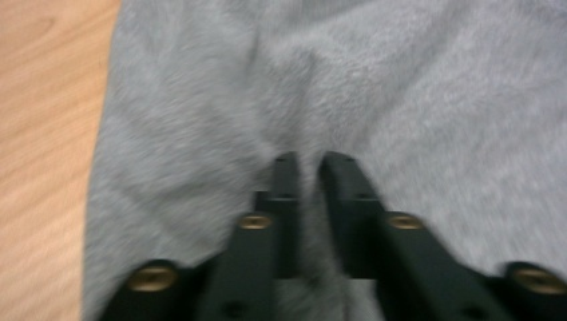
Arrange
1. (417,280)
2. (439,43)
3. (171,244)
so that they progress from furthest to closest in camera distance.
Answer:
(439,43)
(171,244)
(417,280)

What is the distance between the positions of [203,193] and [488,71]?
132 millimetres

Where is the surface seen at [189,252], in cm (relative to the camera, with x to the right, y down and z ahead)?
(-2.8, 2.7, 8.6)

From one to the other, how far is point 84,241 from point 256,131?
0.07m

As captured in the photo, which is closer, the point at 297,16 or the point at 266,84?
the point at 266,84

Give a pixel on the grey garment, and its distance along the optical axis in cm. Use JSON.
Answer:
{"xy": [375, 87], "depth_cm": 11.9}

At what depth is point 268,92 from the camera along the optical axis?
0.386ft

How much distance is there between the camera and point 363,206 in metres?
0.07

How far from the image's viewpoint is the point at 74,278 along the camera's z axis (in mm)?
98

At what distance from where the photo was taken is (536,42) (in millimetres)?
138

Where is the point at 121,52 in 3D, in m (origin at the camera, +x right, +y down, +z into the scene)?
(-0.076, -0.051, 0.135)

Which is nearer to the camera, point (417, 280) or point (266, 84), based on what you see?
point (417, 280)

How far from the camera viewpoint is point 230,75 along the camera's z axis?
0.407ft

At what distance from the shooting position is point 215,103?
0.11 meters

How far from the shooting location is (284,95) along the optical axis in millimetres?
116

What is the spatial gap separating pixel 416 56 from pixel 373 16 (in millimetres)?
32

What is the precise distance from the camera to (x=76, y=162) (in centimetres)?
12.0

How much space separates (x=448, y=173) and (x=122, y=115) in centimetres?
12.2
